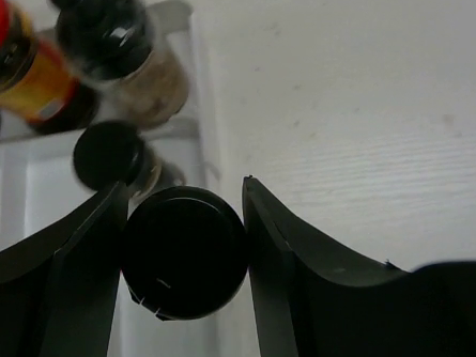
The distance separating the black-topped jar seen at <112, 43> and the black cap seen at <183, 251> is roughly 14.9 centimeters.
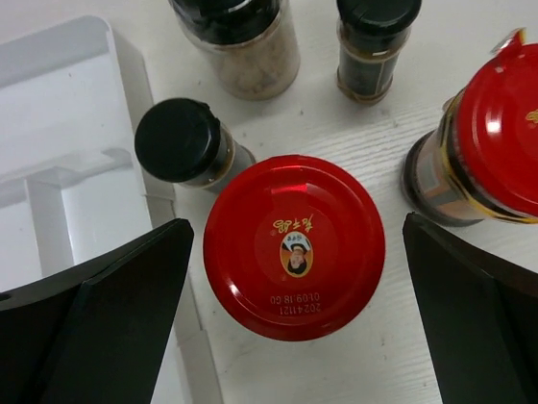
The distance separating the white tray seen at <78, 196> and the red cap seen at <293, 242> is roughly 21.9 centimeters.
